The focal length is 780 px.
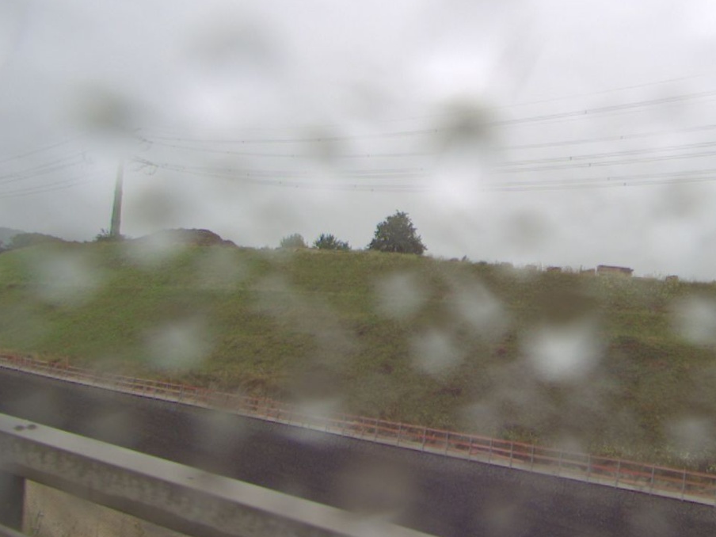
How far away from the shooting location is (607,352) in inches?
2028

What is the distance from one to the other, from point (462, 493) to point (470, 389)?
10491 mm

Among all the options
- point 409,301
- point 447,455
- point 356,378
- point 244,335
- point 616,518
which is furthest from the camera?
point 244,335

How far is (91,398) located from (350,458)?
113ft

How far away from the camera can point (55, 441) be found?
77.8 metres

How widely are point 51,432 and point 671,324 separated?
192 ft

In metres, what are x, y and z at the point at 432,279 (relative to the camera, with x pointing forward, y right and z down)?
(77.71, 7.46, 1.05)

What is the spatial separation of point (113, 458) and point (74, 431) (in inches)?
310

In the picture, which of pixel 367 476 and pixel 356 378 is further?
pixel 356 378

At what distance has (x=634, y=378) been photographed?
47682 mm

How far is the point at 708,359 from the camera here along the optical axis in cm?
4682

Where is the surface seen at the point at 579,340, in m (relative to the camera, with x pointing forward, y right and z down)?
(54.36, 15.89, 4.91)

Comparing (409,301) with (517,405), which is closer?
(517,405)

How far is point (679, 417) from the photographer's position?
42.7m

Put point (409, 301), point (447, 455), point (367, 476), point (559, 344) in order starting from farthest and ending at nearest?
point (409, 301) → point (559, 344) → point (367, 476) → point (447, 455)

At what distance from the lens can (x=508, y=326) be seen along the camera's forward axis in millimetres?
59696

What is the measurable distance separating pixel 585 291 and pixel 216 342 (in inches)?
1385

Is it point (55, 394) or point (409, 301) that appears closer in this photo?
point (409, 301)

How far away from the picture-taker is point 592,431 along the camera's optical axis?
4459cm

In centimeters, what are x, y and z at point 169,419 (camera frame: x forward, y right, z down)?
(6565, -1508, 1184)

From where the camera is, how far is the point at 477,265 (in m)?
76.7

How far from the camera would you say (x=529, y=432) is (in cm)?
4643

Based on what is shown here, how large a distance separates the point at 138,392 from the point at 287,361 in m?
13.0
